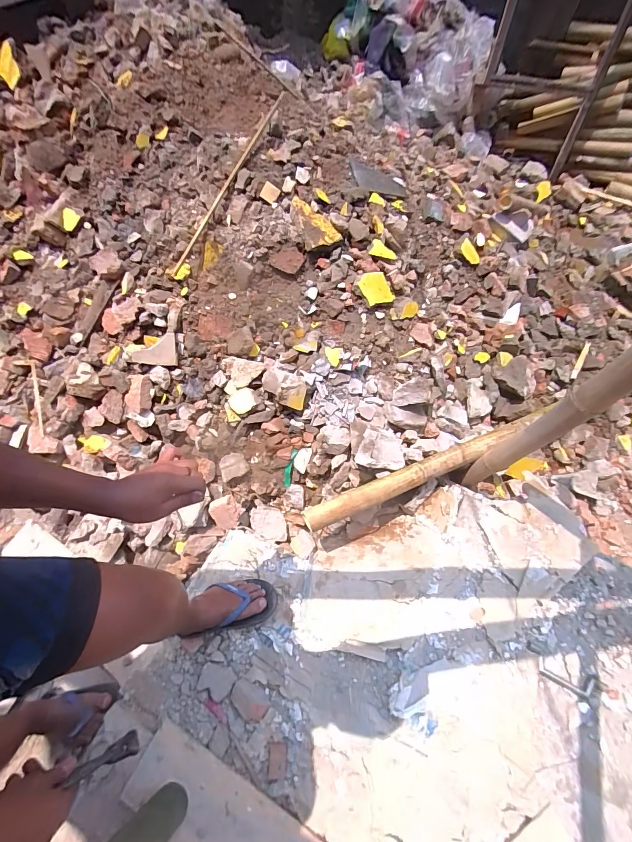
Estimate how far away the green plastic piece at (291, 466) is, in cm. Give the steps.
Edge pixels: (294, 449), (285, 487)
Real size ≈ 12.2 cm
Apparent size = √((294 - 285)² + (487 - 449)²) = 39 px
Focal length ≈ 360 px
Depth = focal length × real size / apparent size = 360 × 12.2 / 39 = 112.6 cm
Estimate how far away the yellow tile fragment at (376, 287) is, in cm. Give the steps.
Edge pixels: (368, 272), (382, 305)
Real size ≈ 11.6 cm
Apparent size = √((382 - 368)² + (305 - 272)²) = 36 px
Depth = focal length × real size / apparent size = 360 × 11.6 / 36 = 116.0 cm
